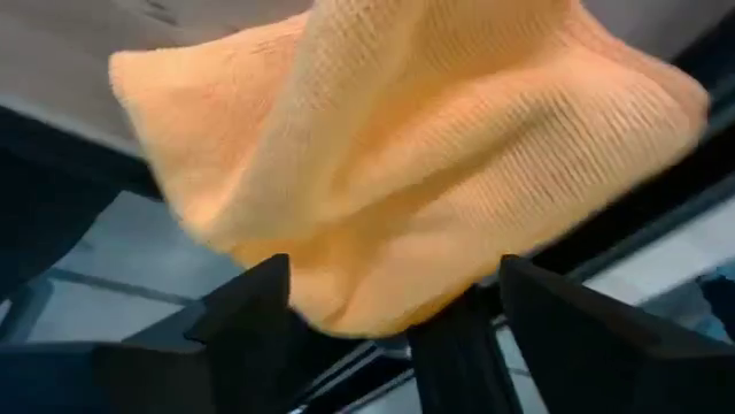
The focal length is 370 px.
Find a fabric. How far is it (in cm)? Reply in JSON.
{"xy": [388, 138], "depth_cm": 11.2}
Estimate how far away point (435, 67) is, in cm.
10.3
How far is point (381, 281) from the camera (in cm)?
15.3
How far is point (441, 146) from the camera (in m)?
0.109
